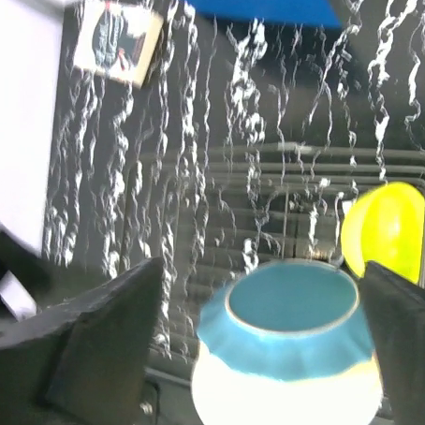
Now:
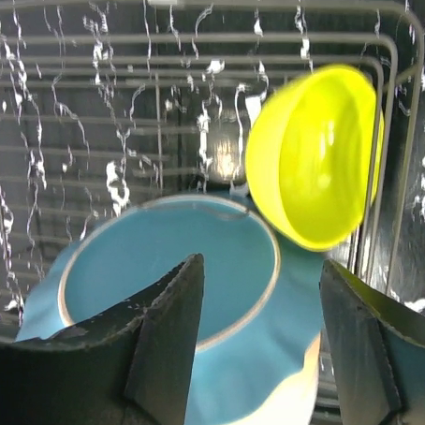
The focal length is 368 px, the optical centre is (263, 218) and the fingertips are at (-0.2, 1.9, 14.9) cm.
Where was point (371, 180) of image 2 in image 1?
out of view
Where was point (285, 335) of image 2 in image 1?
[360, 339]
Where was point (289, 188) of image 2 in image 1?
[368, 254]
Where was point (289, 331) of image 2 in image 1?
[362, 338]
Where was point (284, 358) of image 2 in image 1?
[358, 351]
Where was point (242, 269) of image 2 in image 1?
[335, 299]
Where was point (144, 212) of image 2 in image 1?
[273, 267]
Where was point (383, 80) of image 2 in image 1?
out of view
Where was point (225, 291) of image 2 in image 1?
[323, 309]
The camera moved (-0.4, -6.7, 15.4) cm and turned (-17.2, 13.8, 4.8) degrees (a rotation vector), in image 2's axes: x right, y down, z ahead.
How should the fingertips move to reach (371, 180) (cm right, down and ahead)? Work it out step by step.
In image 1: out of view, so can't triangulate
Depth ≈ 25.4 cm
Right of the camera = (x - centre x) · depth / focal length = (371 - 263) · 25.4 / 368 = 7.5 cm
Down from the camera = (y - centre y) · depth / focal length = (180 - 218) · 25.4 / 368 = -2.6 cm
Offset = (right, down, depth) - fingertips = (7.5, -2.6, 25.4) - (-0.2, 1.9, 14.9) = (7.7, -4.5, 10.5) cm
Between the fingers? no
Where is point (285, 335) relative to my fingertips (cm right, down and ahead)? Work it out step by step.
In image 1: (360, 339)
Lens distortion: small
With the camera's turn undone = (360, 339) rotated by (17.2, -13.8, -4.8) degrees = (271, 218)
Parallax in y = 218 - 335 = -117 px
Pixels from centre = 218 - 218 = 0 px
Depth = (focal length · move down - pixels from centre · move ahead) / parallax = (368 · (-6.7) - 0 · 15.4) / (-117) = (-2465.6 - 0) / (-117) = -2465.6 / (-117) = 21.1 cm
Right of the camera = (x - centre x) · depth / focal length = (285 - 263) · 21.1 / 368 = 1.3 cm
Down from the camera = (y - centre y) · depth / focal length = (335 - 218) · 21.1 / 368 = 6.7 cm
Offset = (right, down, depth) - fingertips = (1.3, 6.7, 21.1) - (-0.2, 1.9, 14.9) = (1.5, 4.8, 6.2) cm
Between the fingers? no
